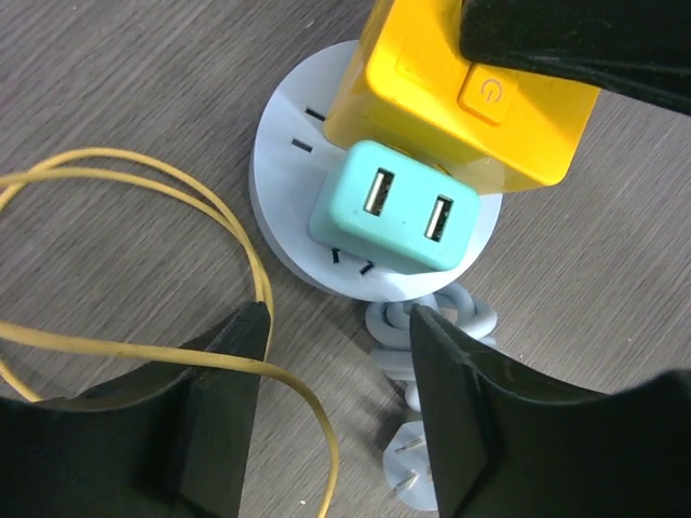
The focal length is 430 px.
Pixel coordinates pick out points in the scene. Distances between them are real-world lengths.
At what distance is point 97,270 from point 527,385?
6.21 inches

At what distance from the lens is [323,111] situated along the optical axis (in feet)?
0.490

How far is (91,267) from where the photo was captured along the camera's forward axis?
0.163 m

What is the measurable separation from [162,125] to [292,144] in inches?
2.29

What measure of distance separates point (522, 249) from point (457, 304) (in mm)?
66

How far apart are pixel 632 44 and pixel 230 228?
0.142 metres

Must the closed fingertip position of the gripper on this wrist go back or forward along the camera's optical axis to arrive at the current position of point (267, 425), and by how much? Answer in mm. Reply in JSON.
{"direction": "forward", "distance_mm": 38}

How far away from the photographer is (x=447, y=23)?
98mm

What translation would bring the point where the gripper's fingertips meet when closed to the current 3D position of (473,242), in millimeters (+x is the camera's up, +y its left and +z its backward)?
(26, -53, -18)

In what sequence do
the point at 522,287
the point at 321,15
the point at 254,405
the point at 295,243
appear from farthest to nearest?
the point at 522,287 → the point at 321,15 → the point at 295,243 → the point at 254,405

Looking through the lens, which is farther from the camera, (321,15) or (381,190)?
(321,15)

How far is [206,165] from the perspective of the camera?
0.564ft

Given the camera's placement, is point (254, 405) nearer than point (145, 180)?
Yes

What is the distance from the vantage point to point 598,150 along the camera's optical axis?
22.4cm

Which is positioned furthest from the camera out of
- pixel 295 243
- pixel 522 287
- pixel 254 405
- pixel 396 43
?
pixel 522 287

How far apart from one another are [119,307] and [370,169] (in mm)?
120

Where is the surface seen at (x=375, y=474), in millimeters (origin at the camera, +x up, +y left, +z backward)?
(-103, -14, -204)

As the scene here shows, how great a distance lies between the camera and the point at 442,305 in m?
0.179

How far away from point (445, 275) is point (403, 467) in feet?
0.342

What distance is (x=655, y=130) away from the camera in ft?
0.766

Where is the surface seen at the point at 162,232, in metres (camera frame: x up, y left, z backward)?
(0.012, 0.074, -0.169)

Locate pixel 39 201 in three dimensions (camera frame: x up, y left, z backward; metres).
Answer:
(0.022, 0.115, -0.157)

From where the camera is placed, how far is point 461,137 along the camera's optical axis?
0.338 feet

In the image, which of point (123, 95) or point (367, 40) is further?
point (123, 95)

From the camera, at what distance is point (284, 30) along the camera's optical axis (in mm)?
176

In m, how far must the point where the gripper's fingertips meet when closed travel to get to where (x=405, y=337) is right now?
0.031

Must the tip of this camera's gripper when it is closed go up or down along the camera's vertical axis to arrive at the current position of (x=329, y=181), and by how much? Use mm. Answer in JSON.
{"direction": "up", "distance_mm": 41}
